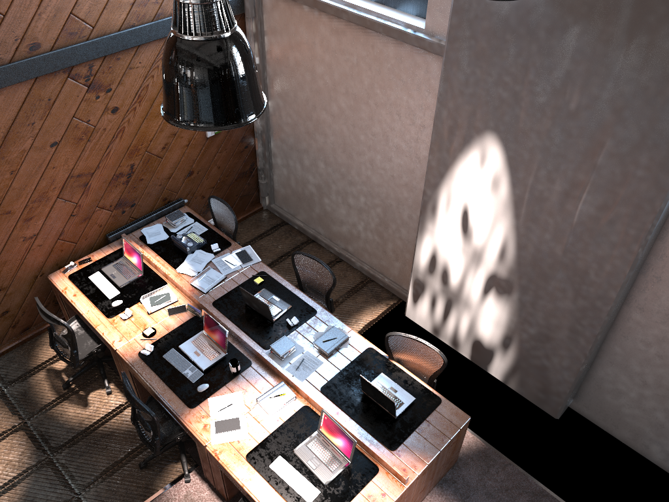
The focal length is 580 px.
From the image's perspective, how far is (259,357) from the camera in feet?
17.4

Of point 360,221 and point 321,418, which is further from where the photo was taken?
point 360,221

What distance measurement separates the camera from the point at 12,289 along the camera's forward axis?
5.96 m

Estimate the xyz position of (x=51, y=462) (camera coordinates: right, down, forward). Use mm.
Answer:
(-2589, 1936, 5308)

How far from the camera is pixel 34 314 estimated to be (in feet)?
20.7

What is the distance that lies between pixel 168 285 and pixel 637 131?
444 cm

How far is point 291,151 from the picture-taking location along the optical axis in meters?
7.19

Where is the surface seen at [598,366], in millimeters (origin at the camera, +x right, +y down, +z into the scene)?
(2432, 1064, 5346)

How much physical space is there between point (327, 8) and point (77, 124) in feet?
8.72

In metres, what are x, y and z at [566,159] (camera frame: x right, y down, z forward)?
(1.69, -0.66, 4.21)

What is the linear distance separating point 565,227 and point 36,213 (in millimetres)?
4909

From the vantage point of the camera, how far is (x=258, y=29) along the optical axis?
253 inches

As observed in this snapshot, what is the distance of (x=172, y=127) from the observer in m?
6.42

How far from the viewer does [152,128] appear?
20.5 ft

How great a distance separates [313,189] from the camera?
7.24m

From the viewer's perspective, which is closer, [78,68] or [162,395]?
[162,395]

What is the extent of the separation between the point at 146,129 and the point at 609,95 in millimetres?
4512

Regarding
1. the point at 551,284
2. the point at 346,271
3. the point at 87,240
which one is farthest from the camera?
the point at 346,271

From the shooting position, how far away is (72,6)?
504 cm

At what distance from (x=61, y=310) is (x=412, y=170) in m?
4.20

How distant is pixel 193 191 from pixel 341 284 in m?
2.14

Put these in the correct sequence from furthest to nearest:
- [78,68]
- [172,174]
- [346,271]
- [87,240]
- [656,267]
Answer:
1. [346,271]
2. [172,174]
3. [87,240]
4. [78,68]
5. [656,267]
